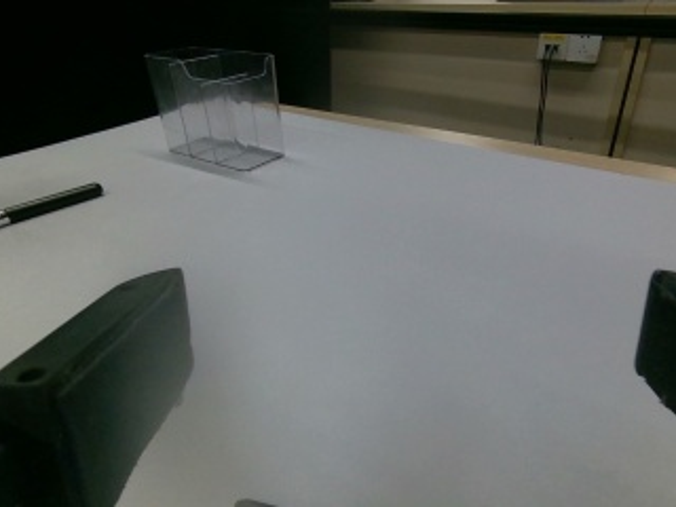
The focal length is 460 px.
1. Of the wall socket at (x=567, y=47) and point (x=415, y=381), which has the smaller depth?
Point (x=415, y=381) is nearer the lens.
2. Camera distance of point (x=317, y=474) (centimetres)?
The depth is 17.9 centimetres.
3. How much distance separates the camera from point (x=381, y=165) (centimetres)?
Point (x=381, y=165) sits about 44.9 centimetres away.
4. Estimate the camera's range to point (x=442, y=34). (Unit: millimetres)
Roughly 1459 millimetres.
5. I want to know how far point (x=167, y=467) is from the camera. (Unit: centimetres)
It's about 18.7 centimetres away.
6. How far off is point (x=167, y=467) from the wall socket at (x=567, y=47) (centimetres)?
That's roughly 146.5 centimetres.
